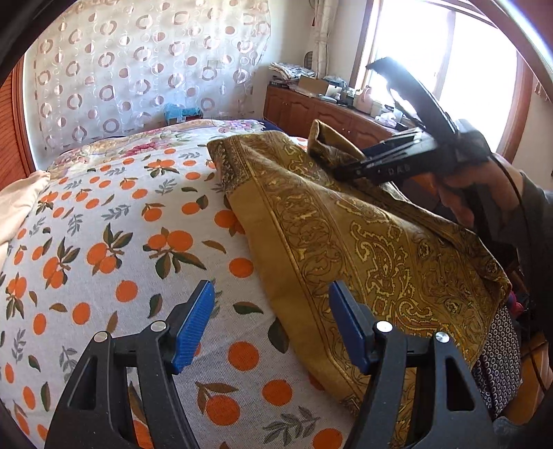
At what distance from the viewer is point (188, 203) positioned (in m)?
0.219

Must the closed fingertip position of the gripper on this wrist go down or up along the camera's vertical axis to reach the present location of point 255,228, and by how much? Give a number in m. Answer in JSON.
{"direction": "up", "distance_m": 0.037}

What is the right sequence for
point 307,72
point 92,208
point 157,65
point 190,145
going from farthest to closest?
point 307,72 > point 157,65 > point 190,145 > point 92,208

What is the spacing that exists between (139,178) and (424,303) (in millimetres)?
341

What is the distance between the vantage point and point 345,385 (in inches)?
3.57

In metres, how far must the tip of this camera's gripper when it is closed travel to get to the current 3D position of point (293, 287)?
0.015

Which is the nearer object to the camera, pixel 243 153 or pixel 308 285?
pixel 308 285

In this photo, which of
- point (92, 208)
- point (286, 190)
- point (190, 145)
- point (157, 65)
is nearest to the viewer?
point (286, 190)

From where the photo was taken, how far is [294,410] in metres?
0.099

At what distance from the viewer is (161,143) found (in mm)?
909

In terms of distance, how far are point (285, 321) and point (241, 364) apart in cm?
4.2

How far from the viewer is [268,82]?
1793mm

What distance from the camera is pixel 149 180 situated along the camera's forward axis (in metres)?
0.239

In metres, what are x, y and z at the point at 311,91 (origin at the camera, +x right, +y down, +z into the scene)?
(0.343, -1.187, 1.489)

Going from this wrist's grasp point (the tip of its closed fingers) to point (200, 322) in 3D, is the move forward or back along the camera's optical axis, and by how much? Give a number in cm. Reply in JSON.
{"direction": "back", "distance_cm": 3.9}

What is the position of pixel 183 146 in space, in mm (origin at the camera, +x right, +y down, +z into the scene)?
(-149, -146, 321)

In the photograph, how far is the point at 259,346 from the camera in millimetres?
129

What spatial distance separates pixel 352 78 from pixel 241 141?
195.5 centimetres

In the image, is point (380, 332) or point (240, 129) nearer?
point (380, 332)

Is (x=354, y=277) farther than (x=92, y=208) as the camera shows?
No

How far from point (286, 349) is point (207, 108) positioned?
2.071 meters

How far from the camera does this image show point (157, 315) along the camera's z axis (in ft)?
0.422

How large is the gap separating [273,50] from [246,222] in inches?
89.16

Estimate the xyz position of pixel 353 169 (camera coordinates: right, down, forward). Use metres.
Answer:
(0.083, -0.064, 0.199)

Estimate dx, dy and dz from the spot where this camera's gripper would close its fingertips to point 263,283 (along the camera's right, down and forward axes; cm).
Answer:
(-0.5, 0.4, 2.5)

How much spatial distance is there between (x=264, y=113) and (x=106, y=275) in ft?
7.492

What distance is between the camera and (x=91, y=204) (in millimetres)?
192
